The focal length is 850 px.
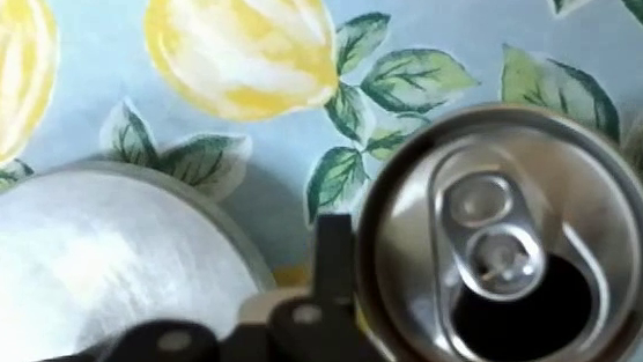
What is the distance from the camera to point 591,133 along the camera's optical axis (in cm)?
14.2

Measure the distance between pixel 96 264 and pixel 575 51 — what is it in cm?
19.2

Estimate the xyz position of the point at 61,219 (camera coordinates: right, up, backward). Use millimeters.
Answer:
(-97, -14, -321)

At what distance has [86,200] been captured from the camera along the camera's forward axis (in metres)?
0.319

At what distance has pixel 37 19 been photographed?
0.345 m

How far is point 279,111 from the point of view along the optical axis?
32.5 cm

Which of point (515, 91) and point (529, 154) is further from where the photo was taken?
point (515, 91)

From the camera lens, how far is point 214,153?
1.085 feet

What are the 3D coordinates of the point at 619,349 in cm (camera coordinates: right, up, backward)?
(5.1, -2.9, -14.4)

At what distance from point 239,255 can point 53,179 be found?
77 millimetres

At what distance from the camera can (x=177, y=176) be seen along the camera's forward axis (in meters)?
0.334

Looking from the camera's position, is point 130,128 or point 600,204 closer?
point 600,204

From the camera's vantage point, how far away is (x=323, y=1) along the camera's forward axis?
32.0 centimetres

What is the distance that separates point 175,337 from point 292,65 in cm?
21.8

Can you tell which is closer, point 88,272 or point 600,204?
point 600,204

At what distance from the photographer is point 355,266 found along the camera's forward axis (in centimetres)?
14.7

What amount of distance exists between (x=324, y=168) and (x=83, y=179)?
90 millimetres

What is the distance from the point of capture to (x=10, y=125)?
13.73 inches

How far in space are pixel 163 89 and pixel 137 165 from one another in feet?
0.106

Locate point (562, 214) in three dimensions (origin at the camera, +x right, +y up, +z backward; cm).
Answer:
(4.1, -0.6, -14.5)
